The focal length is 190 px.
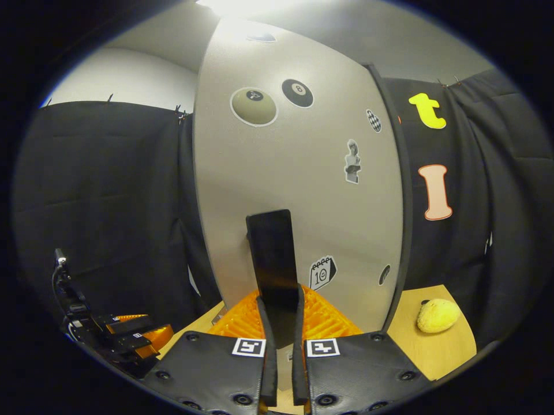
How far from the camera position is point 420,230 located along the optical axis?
631 mm

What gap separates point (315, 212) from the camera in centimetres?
14.7

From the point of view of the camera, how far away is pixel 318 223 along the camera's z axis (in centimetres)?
14.8

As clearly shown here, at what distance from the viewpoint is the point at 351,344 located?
0.174 ft

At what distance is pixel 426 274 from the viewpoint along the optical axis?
615 mm

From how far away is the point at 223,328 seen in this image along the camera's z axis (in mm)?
74

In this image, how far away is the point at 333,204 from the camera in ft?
0.510

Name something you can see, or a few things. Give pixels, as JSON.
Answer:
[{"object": "cabinet door", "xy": [296, 172]}]
